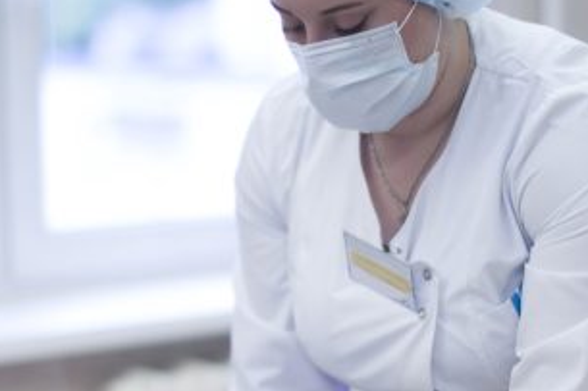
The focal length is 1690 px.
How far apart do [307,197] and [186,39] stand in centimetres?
142

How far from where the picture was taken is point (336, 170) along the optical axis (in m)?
1.80

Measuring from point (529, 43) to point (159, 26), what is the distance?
152 cm

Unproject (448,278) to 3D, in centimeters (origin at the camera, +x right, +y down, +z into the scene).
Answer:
(15, 8, 167)

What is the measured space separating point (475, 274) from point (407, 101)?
0.19m

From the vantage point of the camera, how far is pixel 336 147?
1811 mm

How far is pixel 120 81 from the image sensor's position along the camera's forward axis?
3.09 m

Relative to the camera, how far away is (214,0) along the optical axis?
3188 mm

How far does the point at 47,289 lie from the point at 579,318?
1622 millimetres

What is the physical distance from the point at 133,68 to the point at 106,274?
384 mm

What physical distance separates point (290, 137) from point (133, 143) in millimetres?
1346

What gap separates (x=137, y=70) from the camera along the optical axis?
312 centimetres

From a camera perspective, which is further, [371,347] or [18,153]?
[18,153]

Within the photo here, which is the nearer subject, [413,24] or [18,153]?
[413,24]

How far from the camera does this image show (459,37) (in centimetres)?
173

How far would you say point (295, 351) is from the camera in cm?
184

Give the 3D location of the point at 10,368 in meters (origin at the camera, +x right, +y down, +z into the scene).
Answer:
(-0.47, 0.29, 2.78)

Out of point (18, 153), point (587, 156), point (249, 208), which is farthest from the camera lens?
point (18, 153)

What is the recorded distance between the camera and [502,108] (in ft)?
5.45

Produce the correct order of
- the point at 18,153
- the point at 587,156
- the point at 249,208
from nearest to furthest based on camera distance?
the point at 587,156 < the point at 249,208 < the point at 18,153

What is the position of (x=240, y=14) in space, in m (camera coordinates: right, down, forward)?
(-0.10, -0.34, 3.22)

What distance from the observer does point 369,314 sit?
1.71 meters

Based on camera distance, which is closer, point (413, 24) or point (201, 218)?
point (413, 24)
